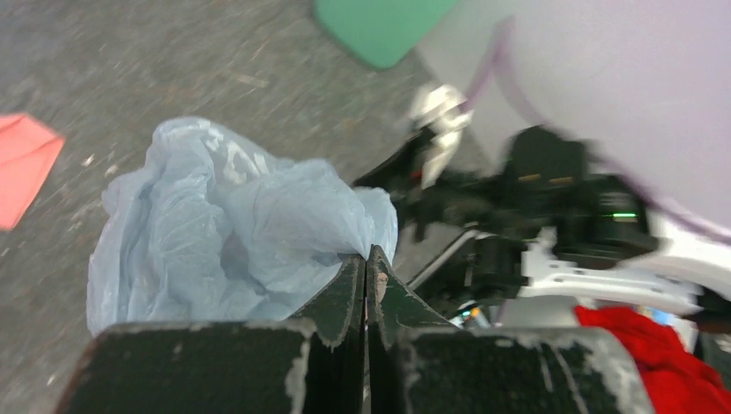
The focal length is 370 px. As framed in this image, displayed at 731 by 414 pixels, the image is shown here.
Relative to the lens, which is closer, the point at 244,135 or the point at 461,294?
the point at 244,135

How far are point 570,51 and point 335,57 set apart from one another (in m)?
0.39

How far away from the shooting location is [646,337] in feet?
2.34

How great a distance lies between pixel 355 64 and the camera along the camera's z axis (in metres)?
0.67

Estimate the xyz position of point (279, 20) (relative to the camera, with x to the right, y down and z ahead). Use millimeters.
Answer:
(-152, -311, 613)

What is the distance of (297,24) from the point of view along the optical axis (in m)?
0.63

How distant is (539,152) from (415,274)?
1.153ft

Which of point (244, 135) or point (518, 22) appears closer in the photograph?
point (244, 135)

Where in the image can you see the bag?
[233, 224]

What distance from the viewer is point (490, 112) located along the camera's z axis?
0.75m

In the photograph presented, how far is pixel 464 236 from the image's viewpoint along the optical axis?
65.7 cm

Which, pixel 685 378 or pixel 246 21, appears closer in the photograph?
pixel 246 21

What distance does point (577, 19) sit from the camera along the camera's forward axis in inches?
22.83

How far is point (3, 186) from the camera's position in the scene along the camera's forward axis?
37.3 centimetres

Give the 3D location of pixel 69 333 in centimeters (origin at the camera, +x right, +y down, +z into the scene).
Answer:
(-30.0, 12.4, 36.5)

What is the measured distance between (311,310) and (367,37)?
617 mm

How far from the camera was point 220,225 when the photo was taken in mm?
190

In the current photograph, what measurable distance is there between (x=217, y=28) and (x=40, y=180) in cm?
31.4
